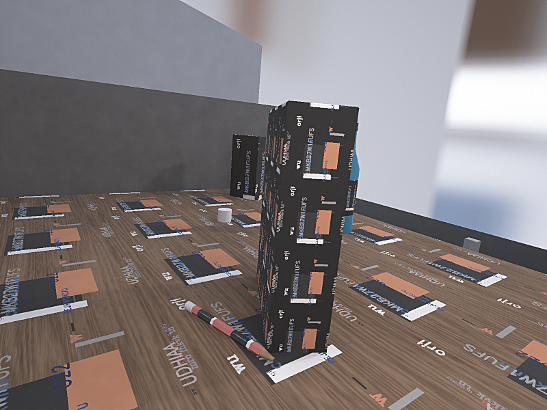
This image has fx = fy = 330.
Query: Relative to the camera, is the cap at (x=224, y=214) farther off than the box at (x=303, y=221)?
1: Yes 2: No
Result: 1
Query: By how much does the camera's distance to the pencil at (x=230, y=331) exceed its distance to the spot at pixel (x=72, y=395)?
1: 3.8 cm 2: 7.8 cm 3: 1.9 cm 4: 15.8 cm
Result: 2
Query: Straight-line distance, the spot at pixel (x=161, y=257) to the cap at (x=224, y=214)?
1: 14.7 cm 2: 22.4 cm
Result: 2
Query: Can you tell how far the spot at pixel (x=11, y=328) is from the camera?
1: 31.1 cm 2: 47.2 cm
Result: 1
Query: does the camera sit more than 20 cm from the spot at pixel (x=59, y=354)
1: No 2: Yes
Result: 2
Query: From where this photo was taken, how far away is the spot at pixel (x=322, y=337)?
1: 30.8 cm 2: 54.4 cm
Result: 1
